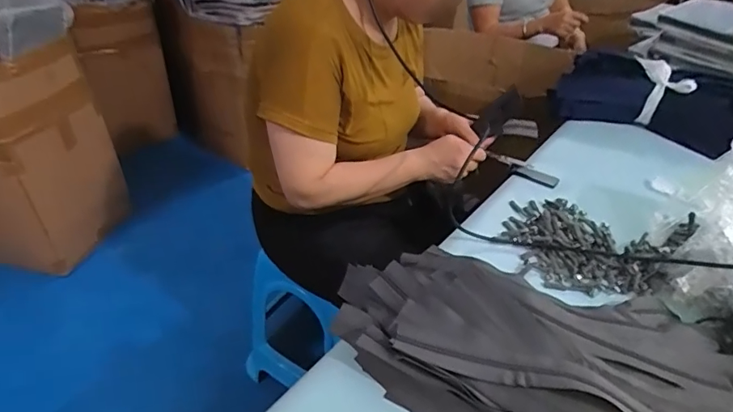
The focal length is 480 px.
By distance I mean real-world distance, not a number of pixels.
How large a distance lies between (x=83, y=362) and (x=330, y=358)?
1388 mm

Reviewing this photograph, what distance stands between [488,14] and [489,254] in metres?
1.420

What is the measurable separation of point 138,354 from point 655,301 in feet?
4.813

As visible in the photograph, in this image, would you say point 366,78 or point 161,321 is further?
point 161,321

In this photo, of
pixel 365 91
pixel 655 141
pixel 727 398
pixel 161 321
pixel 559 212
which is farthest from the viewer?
pixel 161 321

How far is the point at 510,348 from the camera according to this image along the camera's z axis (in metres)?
0.449

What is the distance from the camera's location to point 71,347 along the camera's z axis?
1507 millimetres

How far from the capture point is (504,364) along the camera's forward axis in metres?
0.440

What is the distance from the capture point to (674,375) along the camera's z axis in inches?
18.61

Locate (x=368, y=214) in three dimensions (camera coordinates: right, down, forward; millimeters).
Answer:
(3, 16, 976)

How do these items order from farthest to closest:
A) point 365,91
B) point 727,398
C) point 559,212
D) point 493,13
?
1. point 493,13
2. point 365,91
3. point 559,212
4. point 727,398

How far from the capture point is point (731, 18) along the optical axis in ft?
3.679

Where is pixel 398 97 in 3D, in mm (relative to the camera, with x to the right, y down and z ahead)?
(60, -209, 914)

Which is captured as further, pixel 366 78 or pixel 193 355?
pixel 193 355

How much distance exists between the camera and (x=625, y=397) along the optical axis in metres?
0.422

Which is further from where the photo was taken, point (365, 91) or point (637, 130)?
point (637, 130)

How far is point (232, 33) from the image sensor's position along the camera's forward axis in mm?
1893

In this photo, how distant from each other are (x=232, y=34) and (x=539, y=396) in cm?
184.3

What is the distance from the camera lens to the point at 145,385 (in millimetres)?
1500

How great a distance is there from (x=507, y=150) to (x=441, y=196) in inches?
6.69

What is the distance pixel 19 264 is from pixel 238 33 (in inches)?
44.55

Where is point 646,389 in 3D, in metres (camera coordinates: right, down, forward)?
(0.253, 0.166, 0.446)

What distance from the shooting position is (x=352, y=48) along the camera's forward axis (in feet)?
2.460
